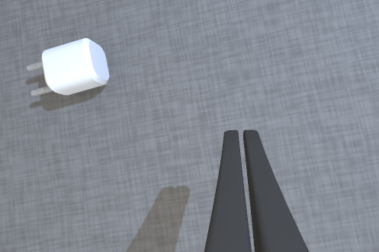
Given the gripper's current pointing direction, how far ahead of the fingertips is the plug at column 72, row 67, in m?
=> The plug at column 72, row 67: 0.065 metres.
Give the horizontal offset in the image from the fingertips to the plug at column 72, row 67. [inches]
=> I'd say 4.1 inches left.
